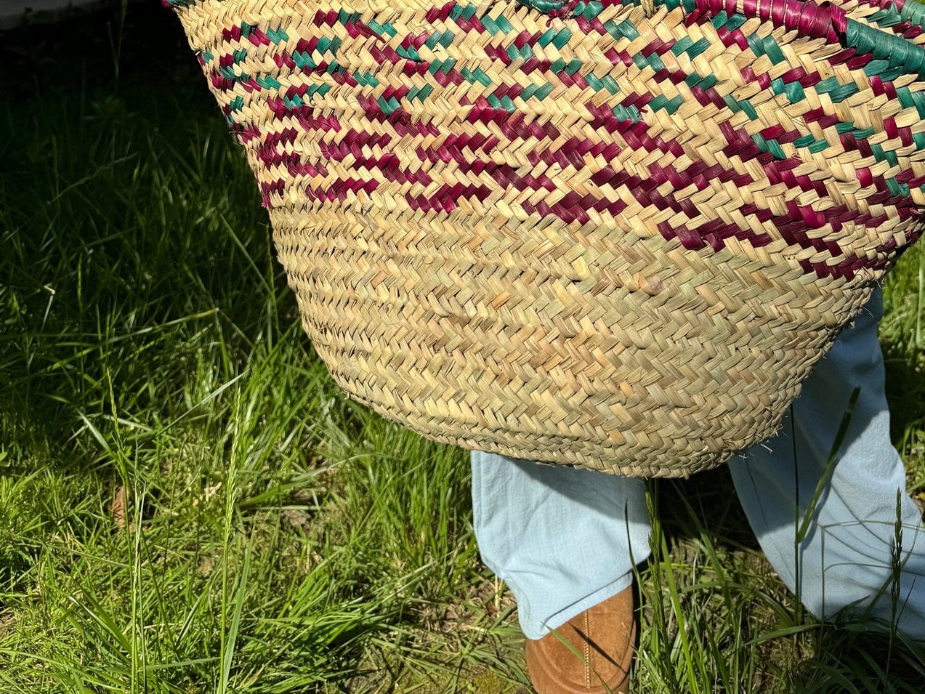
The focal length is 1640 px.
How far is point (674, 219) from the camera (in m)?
1.114
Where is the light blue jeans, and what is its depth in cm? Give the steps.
Location: (776, 490)
Edges: (477, 522), (913, 501)
Size in pixels = √((913 − 477)² + (522 − 501)²) = 437 px
Actual size ≈ 40.8 cm
Distance from the camera = focal length × actual size / size in pixels = 1640 × 40.8 / 437 = 153.1 cm
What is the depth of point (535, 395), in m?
1.164
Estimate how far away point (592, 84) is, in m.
1.100
